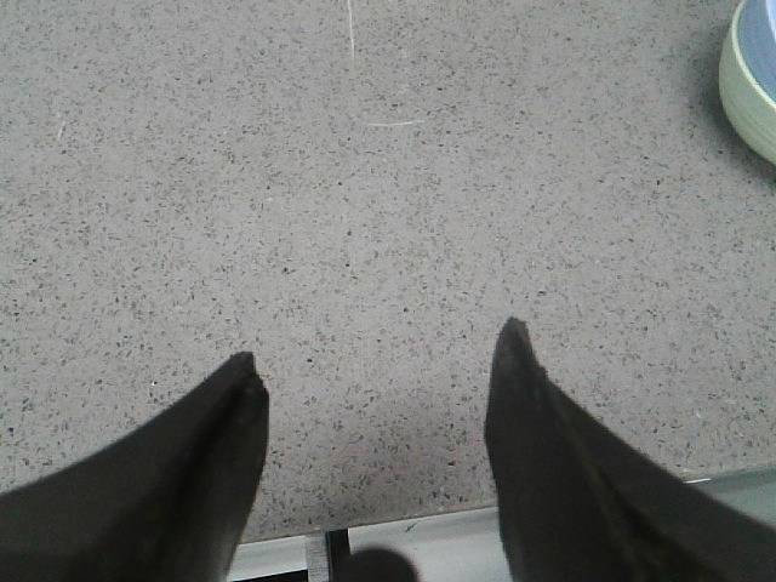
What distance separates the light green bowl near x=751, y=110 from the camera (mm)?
315mm

